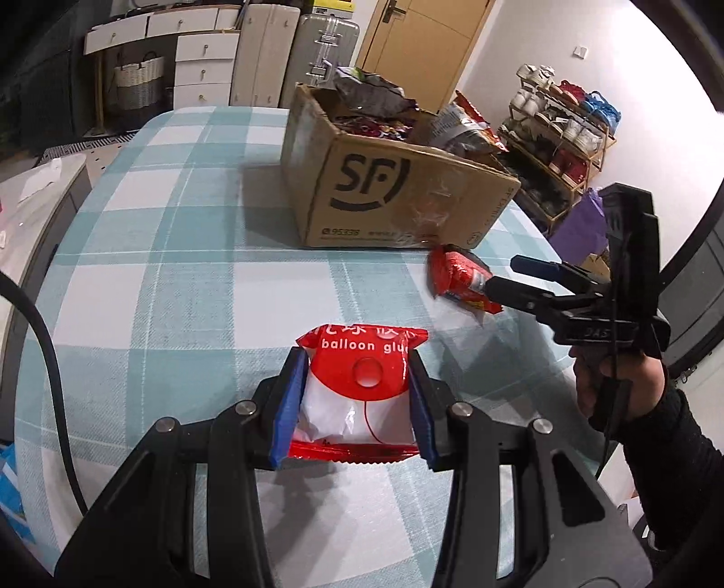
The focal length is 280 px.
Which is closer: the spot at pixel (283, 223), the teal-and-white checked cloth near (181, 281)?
The teal-and-white checked cloth near (181, 281)
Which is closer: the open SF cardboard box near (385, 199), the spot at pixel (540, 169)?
The open SF cardboard box near (385, 199)
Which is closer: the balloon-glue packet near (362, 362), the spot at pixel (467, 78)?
The balloon-glue packet near (362, 362)
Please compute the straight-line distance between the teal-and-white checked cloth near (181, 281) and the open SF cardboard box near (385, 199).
7.5 inches
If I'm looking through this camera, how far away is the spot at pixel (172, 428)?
2.5 inches
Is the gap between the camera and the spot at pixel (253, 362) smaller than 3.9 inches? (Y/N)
N
